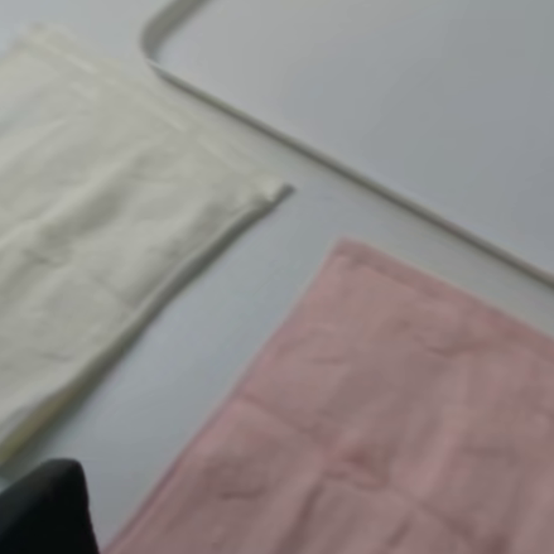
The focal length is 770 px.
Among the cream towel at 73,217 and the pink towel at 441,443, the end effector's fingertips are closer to the pink towel.
